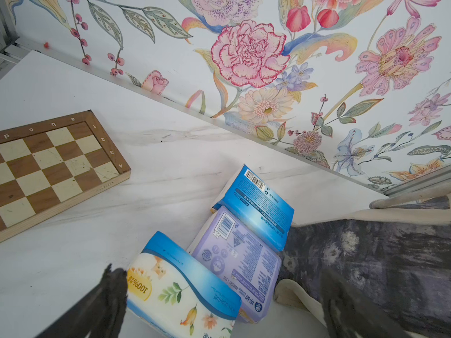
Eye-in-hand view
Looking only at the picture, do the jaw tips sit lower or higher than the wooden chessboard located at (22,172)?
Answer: lower
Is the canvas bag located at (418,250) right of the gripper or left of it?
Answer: right
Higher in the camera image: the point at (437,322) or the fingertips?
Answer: the fingertips
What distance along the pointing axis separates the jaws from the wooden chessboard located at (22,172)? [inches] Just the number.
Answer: 6.0
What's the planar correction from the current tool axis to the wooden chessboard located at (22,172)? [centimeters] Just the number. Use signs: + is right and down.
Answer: [-25.1, 2.5]
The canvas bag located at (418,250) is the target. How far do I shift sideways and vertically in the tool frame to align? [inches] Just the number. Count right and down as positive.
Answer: [9.5, 4.2]
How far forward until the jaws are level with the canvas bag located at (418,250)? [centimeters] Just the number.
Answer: 11.1
